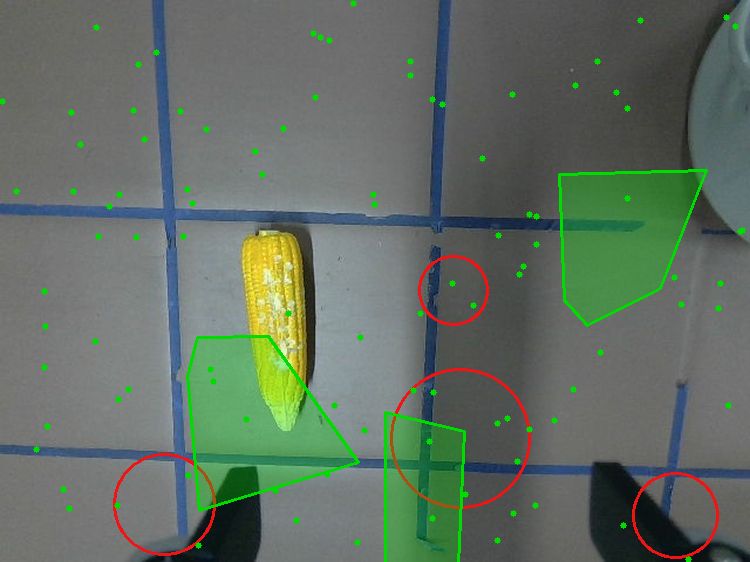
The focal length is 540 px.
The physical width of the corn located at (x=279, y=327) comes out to 47 mm.
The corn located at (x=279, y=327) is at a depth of 456 mm.
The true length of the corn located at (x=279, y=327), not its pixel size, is 182 mm.
